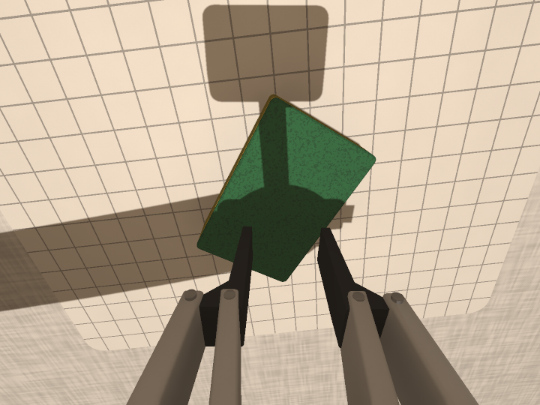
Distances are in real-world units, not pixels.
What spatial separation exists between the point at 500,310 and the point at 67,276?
16.21 inches

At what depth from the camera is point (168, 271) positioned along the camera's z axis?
224 mm

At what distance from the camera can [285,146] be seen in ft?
0.481

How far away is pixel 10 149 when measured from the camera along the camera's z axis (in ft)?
0.569

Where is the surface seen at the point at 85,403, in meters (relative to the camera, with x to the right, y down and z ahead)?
(-0.220, 0.240, 0.308)

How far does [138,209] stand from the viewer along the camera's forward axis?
0.197 meters

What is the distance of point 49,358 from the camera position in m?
0.270

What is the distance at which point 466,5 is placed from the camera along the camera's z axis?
147 millimetres

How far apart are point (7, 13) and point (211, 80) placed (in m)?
0.112

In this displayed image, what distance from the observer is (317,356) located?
285 mm

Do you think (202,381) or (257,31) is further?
(202,381)

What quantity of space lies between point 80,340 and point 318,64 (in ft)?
1.075

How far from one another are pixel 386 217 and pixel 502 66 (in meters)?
0.119

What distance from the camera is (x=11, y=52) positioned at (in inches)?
5.88

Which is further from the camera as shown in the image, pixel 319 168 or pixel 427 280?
pixel 427 280

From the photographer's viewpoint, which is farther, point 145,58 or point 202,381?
point 202,381

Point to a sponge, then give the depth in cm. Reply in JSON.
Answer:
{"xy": [283, 189], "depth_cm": 15.8}

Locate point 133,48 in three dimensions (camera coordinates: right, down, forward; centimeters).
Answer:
(-7.9, -9.0, 15.1)
